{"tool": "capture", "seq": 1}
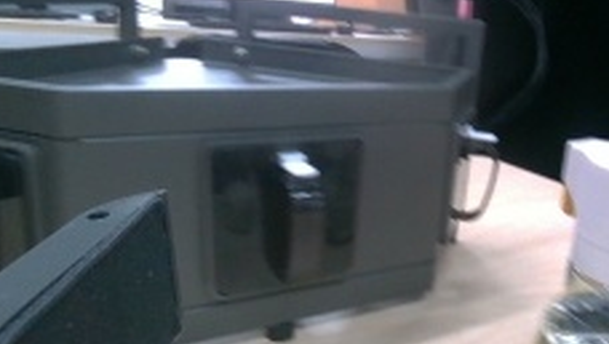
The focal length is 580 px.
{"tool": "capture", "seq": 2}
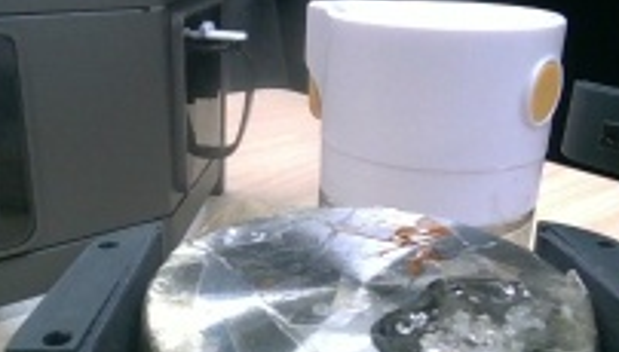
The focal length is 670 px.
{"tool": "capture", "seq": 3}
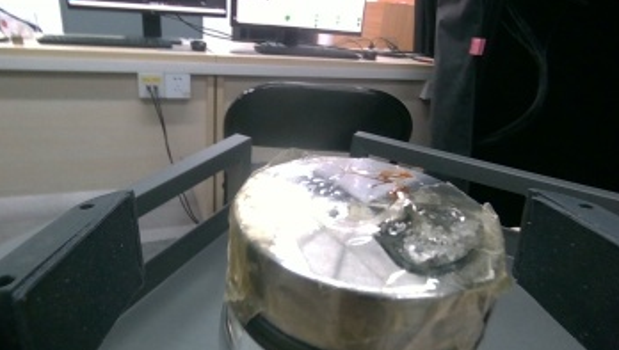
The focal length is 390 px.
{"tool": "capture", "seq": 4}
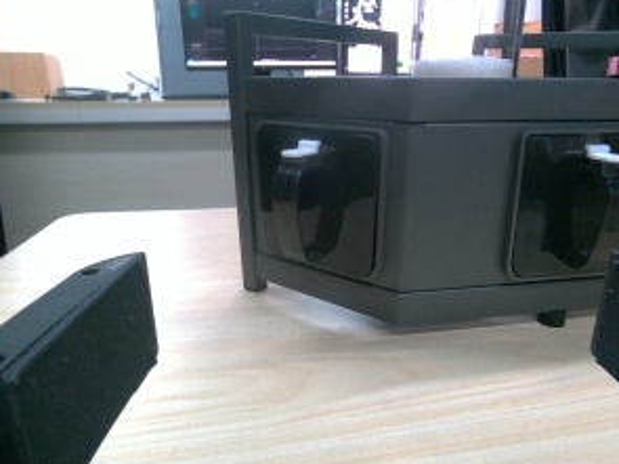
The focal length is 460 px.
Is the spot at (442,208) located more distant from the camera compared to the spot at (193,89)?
No.
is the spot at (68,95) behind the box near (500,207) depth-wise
Yes.
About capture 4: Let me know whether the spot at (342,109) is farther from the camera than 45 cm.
No.
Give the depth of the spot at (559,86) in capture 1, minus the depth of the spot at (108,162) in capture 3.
25.3 cm.
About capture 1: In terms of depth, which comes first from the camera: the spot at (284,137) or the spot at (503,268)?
The spot at (284,137).
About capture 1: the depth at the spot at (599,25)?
146.2 cm.
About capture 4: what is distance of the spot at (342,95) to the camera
19.2 cm.
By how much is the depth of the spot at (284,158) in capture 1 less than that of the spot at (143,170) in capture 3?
114.3 cm.
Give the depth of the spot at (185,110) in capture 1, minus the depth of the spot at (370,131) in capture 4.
3.4 cm.
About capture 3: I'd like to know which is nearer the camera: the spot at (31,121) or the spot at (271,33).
The spot at (31,121).
